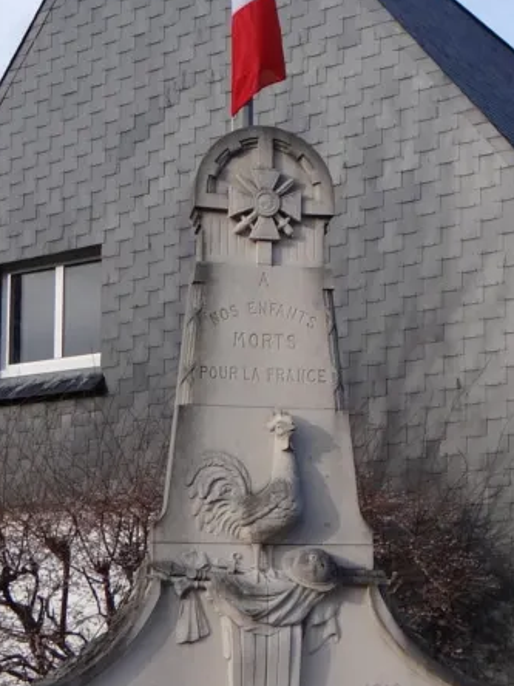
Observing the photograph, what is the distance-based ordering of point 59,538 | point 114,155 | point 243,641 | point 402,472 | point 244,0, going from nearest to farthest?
point 243,641 → point 244,0 → point 59,538 → point 402,472 → point 114,155

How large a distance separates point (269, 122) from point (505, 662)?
806cm

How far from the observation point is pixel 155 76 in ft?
62.6

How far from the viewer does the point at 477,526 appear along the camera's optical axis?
14.8m

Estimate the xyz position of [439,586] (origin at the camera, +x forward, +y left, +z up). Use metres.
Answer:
(13.75, -1.91, -2.55)

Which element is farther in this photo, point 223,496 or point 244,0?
point 244,0

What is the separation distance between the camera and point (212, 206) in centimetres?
937

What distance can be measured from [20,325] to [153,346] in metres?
3.01

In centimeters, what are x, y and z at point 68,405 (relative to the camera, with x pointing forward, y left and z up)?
(1843, 258, -87)

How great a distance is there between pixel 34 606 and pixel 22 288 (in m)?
7.36

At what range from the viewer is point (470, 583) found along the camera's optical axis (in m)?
14.0

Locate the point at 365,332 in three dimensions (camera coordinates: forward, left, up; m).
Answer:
(16.68, -1.36, 0.12)

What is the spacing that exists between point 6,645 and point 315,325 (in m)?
6.71

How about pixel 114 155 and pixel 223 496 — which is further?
pixel 114 155

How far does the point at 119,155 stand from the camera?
19115 millimetres

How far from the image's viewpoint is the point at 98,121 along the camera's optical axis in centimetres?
1950

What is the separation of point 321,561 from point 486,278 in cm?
773

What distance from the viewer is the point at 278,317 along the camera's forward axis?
9.25 metres

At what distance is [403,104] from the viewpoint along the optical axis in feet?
55.2

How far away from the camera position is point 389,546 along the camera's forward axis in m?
13.7

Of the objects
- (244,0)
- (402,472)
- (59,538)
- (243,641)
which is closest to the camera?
(243,641)

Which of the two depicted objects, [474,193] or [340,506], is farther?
[474,193]

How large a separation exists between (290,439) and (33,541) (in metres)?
5.44
